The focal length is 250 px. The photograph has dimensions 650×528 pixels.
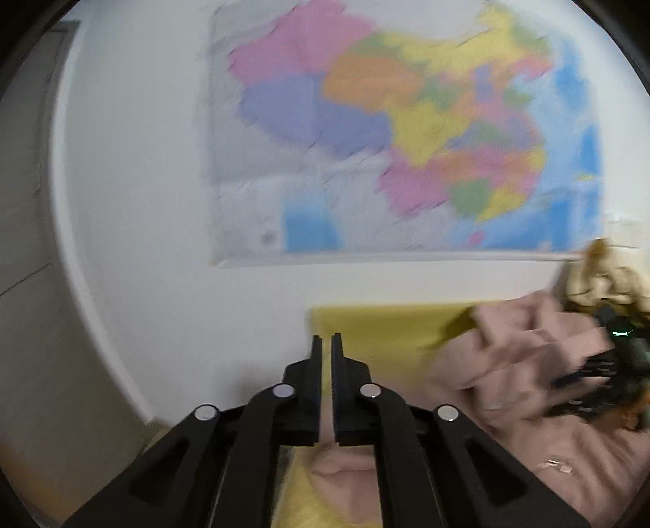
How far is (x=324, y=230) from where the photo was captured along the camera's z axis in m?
0.445

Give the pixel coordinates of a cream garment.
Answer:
(601, 280)

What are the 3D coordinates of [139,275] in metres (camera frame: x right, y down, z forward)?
(-0.548, -0.009, 0.591)

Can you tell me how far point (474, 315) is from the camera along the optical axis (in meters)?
0.369

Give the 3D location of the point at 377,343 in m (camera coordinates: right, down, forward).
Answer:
(0.103, 0.127, 0.471)

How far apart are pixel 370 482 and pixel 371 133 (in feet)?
1.639

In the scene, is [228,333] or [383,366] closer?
[383,366]

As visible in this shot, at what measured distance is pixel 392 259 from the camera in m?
0.446

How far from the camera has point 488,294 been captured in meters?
0.437

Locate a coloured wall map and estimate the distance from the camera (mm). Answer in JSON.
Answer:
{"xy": [406, 142], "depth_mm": 356}

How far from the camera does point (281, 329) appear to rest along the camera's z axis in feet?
1.818

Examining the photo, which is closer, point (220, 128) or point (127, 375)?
point (220, 128)

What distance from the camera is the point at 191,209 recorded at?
485mm

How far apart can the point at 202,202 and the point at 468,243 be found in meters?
0.544

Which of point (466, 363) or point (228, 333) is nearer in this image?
point (466, 363)

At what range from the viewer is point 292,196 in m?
0.429

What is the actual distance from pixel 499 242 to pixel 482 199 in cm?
9.4

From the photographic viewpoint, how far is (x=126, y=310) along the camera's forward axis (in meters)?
0.669

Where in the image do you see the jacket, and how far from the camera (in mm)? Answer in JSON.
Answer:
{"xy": [508, 366], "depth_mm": 285}

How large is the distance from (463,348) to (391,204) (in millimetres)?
264
